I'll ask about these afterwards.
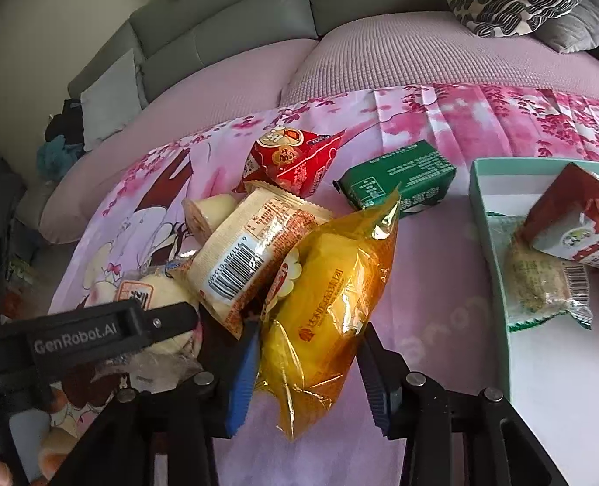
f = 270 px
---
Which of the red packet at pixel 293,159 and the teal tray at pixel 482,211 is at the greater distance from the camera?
the red packet

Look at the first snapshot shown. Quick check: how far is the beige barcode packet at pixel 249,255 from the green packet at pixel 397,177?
9.7 cm

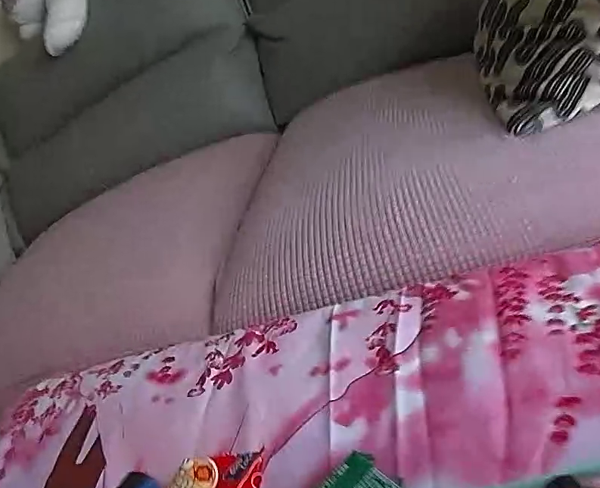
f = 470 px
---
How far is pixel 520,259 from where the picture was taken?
33.7 cm

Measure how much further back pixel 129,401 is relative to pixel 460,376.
11.7 cm

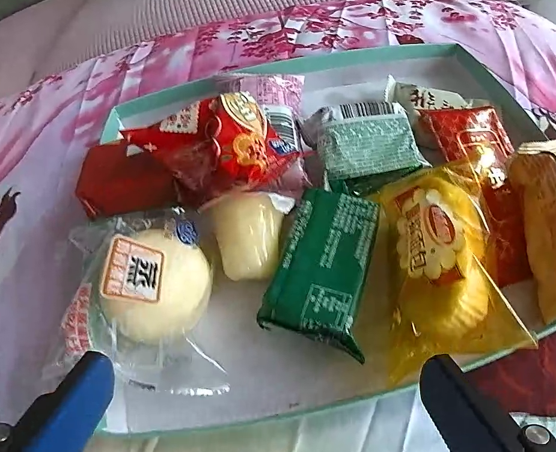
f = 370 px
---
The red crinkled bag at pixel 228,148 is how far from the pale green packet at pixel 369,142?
8.8 cm

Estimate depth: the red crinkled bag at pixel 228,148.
14.7 cm

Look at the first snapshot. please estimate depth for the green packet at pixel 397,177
14.9 cm

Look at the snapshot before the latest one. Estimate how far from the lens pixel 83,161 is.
99.7 cm

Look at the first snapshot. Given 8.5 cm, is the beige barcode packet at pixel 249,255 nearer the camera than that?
no

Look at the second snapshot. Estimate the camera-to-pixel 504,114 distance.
45.4 cm

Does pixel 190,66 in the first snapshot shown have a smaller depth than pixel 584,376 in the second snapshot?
no

